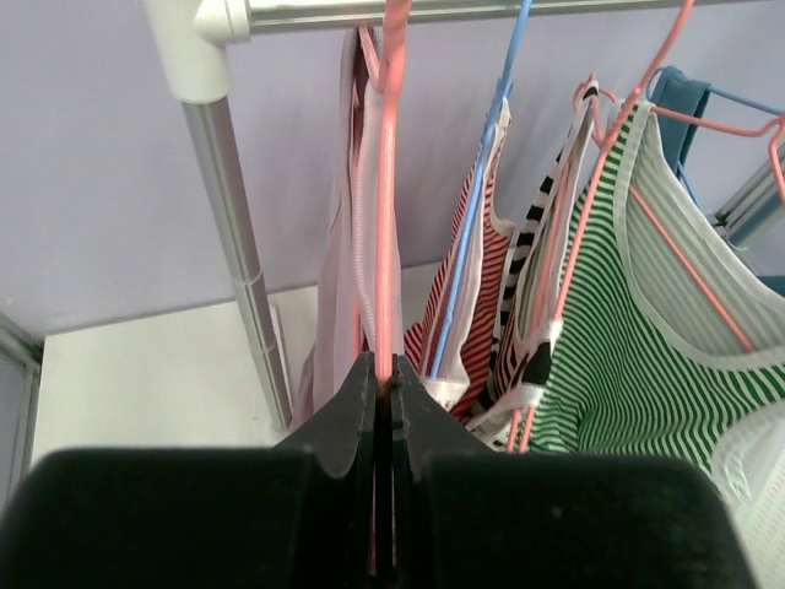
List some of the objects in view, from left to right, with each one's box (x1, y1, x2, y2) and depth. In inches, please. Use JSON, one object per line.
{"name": "metal clothes rack", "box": [145, 0, 682, 429], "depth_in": 7.1}
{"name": "green striped shirt", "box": [531, 102, 785, 474], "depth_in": 18.3}
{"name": "teal garment", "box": [650, 66, 710, 173], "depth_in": 18.3}

